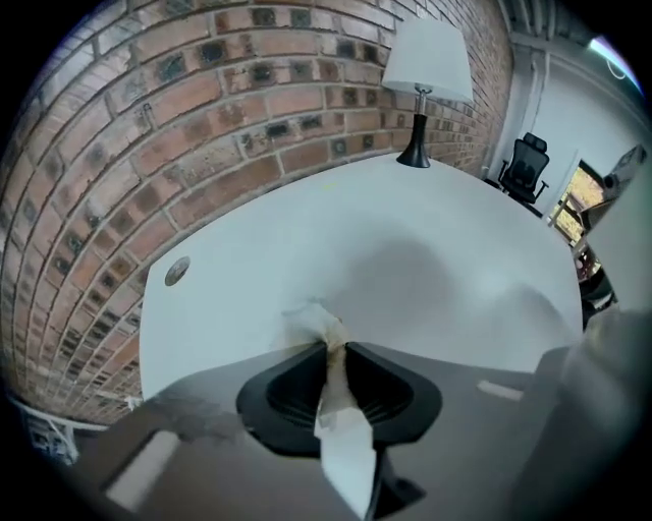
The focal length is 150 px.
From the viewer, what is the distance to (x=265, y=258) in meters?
0.186

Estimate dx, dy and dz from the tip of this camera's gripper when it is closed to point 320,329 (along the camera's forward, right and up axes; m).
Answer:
(0.014, -0.017, 0.000)

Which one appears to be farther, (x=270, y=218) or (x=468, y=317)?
(x=270, y=218)

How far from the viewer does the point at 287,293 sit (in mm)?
155

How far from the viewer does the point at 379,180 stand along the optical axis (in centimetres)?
29.2

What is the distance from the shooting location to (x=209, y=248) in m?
0.213

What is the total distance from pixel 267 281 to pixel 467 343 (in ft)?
0.697

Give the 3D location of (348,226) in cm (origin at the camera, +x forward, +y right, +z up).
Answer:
(20.9, 2.5, 5.4)

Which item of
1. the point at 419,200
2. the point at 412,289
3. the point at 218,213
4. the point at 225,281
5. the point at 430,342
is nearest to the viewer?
the point at 430,342

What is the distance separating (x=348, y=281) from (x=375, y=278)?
0.028 meters

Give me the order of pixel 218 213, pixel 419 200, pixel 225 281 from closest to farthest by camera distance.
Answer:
1. pixel 225 281
2. pixel 419 200
3. pixel 218 213

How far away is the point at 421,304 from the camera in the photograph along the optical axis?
0.134 metres

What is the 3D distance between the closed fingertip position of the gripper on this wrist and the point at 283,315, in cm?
6.2

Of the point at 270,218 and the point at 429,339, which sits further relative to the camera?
the point at 270,218

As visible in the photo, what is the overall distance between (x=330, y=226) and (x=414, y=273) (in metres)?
0.124

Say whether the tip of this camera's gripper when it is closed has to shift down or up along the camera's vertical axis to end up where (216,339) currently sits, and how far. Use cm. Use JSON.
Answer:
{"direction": "down", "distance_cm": 2.3}

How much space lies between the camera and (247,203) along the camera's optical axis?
286 millimetres

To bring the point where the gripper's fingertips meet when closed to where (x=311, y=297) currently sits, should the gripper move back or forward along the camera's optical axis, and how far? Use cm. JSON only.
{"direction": "forward", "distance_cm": 4.0}

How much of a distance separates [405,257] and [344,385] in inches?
5.62

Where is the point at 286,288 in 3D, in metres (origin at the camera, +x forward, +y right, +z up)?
(0.159, -0.047, -0.024)

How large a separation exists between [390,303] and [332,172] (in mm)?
327

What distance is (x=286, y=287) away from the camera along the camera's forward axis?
159 millimetres

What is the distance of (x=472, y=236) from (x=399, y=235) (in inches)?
4.69

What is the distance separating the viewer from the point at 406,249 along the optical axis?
175mm

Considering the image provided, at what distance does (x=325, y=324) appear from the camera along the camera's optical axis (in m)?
0.127

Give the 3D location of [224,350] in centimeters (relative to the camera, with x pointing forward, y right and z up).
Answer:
(12.2, -10.3, -8.3)

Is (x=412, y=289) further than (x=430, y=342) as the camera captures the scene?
Yes
